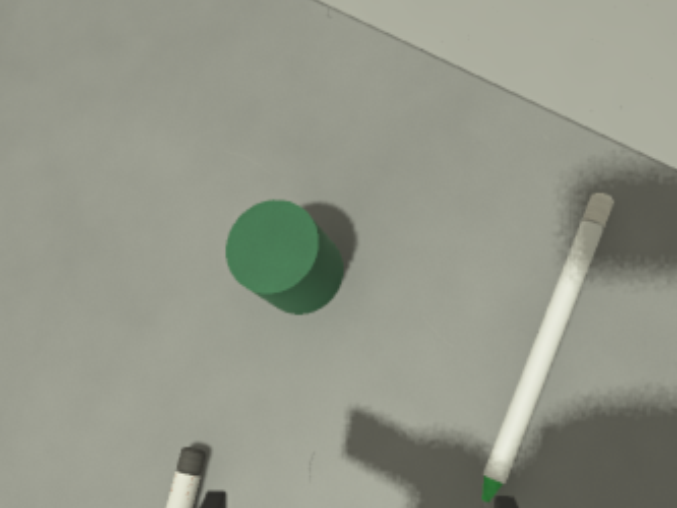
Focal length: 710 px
What's the range from the camera to the cylinder seen at (285, 257)? Report lengths in metres.
0.234

Tell me if pixel (401, 450) is nearer to the camera than 0.42m. Return a boolean.
true

distance camera pixel (104, 374)
Report lengths in metres.
0.275

From where the camera sits, does pixel (377, 506) lie nearer than pixel (641, 70)? Return a boolean.
true

